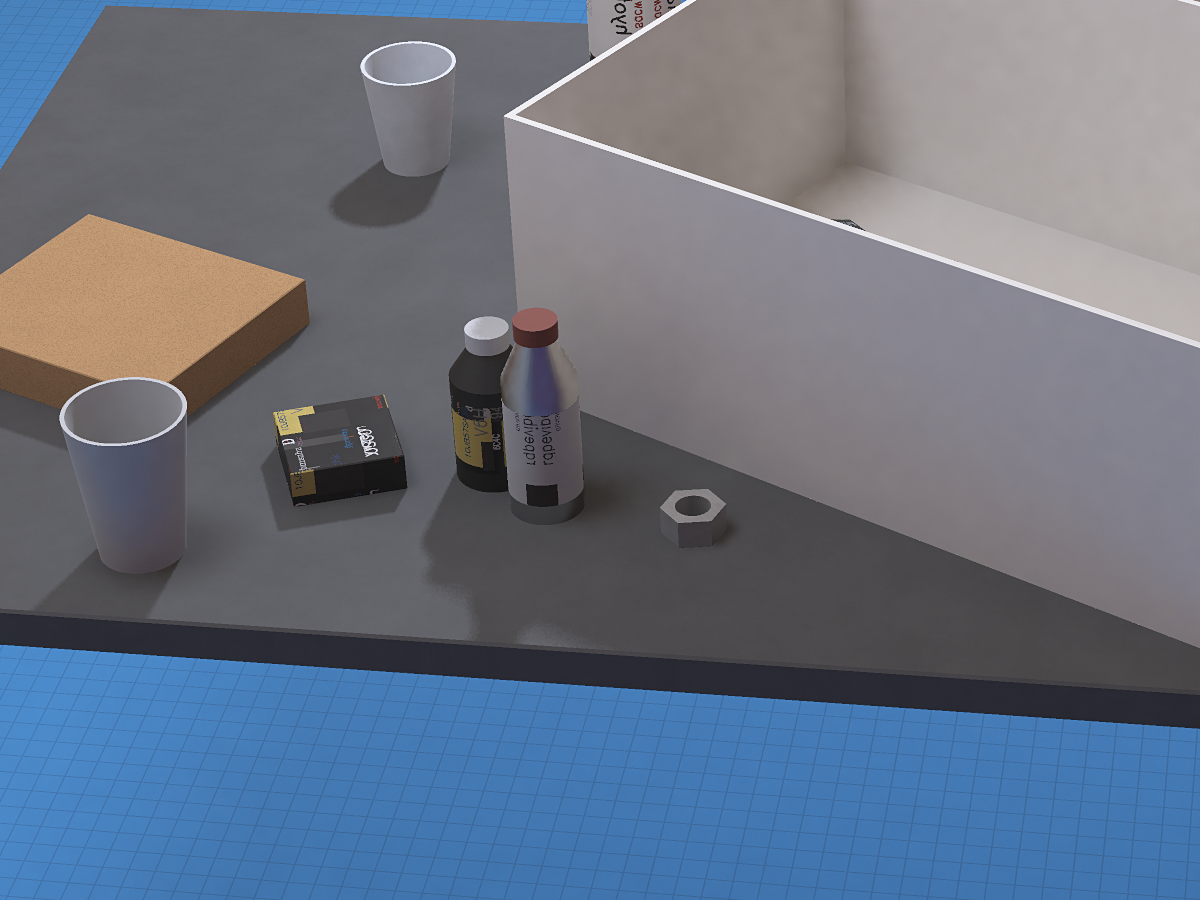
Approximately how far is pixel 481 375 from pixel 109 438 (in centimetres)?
25.3

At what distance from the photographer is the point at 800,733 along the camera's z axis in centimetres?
344.7

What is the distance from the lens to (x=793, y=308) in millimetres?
2396

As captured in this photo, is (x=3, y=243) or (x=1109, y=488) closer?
(x=1109, y=488)

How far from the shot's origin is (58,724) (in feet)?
11.535

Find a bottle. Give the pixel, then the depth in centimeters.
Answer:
[541, 423], 241.6 centimeters

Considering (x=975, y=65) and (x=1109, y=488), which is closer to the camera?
(x=1109, y=488)

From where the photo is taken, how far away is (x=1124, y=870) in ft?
10.689

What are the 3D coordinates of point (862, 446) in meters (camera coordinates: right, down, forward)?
(0.174, -0.002, 2.416)

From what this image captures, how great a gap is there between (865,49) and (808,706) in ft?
2.907

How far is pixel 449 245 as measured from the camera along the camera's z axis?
9.126 feet

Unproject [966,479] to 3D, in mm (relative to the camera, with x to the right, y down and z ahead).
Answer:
(238, 19, 2370)

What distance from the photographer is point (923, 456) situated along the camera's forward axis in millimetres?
2385

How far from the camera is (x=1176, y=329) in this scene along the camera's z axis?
2623 millimetres

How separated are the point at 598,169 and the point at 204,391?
1.157ft

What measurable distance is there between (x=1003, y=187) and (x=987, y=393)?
47.5 cm

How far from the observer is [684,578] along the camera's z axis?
2.401 metres

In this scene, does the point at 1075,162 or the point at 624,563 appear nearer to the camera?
the point at 624,563
